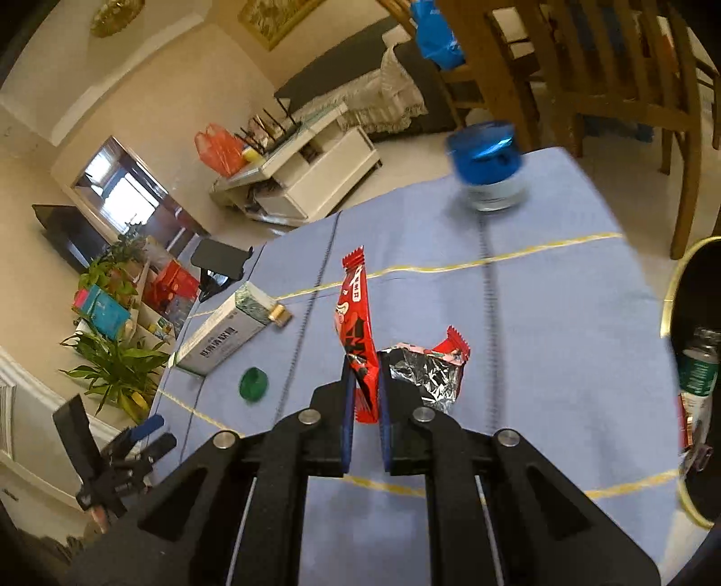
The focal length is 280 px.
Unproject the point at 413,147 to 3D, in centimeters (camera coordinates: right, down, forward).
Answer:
(28.3, -80.7, 139.7)

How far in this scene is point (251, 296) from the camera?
0.860 feet

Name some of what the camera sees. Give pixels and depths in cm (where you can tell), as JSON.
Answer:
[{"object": "torn foil wrapper", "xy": [427, 364], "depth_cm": 11.7}, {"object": "bottle", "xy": [698, 369]}, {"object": "blue tablecloth", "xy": [540, 343], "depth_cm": 13.7}, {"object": "blue-lidded jar", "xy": [489, 164], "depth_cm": 17.6}, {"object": "green cap", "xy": [253, 383], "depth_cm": 23.9}, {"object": "black phone stand", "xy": [221, 261], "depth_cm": 41.5}]

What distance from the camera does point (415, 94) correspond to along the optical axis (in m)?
1.20

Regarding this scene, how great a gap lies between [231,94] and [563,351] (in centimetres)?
392.5

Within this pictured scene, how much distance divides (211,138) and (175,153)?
1.56 m

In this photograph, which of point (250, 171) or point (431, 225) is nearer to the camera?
point (431, 225)

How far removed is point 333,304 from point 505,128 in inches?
8.60

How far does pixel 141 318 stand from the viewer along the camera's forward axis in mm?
1000

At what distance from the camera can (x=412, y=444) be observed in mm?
67

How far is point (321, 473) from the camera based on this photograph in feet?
0.21

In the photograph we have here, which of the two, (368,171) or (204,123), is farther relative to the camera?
(204,123)

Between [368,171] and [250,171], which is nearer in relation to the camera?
[250,171]

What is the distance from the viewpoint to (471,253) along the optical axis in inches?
7.99

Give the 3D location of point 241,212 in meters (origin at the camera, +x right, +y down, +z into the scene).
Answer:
(-1.296, -0.824, 2.668)

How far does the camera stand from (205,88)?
2.31 meters

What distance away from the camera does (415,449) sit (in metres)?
0.07

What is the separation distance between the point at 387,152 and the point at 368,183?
0.31m
